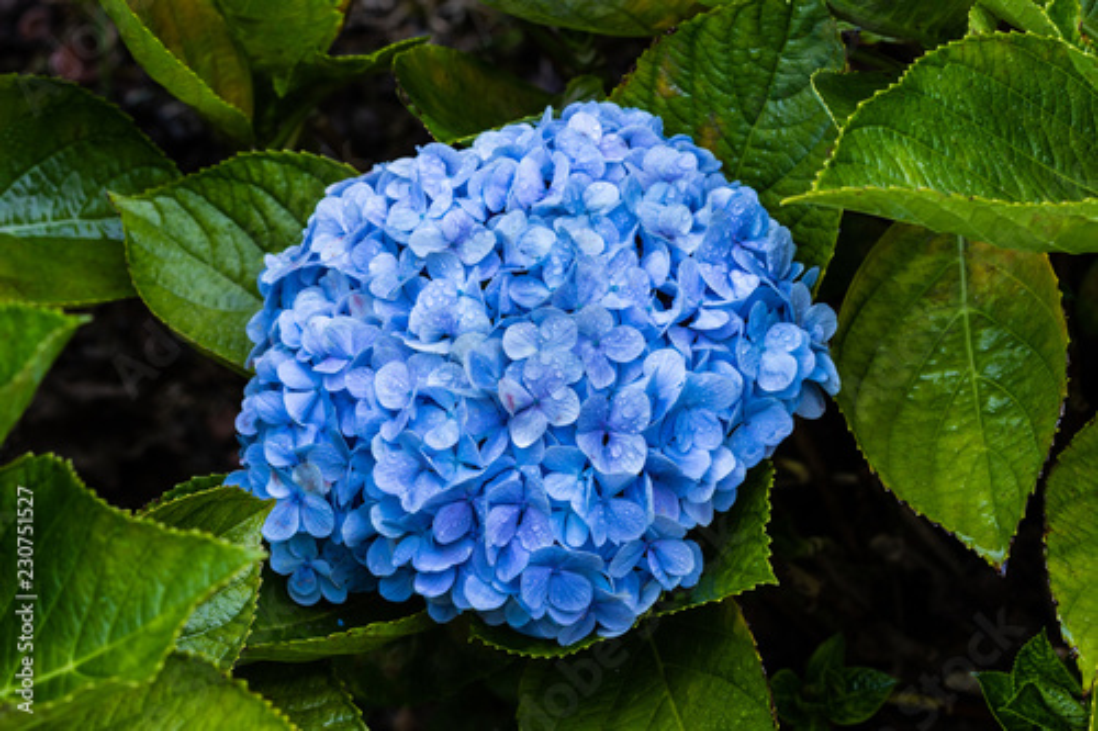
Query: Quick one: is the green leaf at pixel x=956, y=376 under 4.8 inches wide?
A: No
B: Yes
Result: B: Yes
